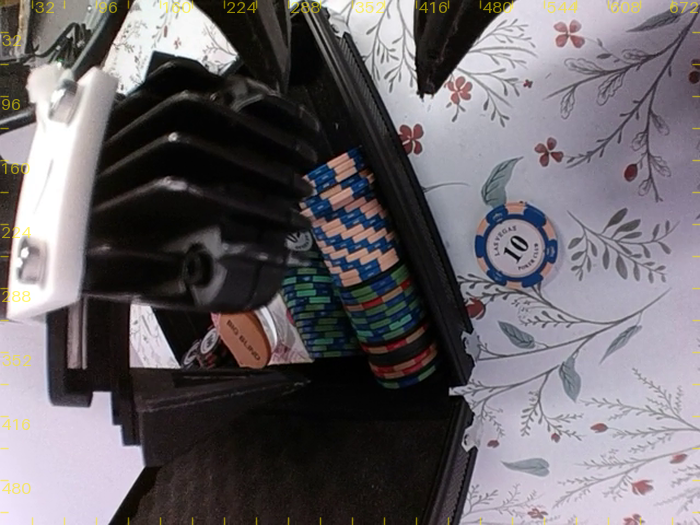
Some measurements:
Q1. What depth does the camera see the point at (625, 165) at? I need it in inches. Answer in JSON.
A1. {"estimate_in": 5.0}

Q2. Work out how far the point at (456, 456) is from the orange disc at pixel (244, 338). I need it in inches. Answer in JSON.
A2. {"estimate_in": 6.3}

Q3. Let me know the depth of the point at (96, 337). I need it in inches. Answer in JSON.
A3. {"estimate_in": 3.7}

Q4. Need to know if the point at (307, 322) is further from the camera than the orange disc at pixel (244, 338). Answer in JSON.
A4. {"estimate": false}

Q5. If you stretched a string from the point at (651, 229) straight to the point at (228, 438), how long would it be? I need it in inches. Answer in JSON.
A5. {"estimate_in": 12.5}

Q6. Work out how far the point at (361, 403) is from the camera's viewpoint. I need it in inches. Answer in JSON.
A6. {"estimate_in": 7.9}

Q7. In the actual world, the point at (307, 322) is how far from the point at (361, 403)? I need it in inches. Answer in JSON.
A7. {"estimate_in": 2.2}

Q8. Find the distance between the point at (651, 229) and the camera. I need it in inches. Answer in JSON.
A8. {"estimate_in": 5.0}

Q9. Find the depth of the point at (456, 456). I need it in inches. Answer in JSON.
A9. {"estimate_in": 5.9}

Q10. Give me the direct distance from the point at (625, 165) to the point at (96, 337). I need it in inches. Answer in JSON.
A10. {"estimate_in": 8.1}

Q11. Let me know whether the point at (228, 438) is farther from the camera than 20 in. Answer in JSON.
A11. {"estimate": false}

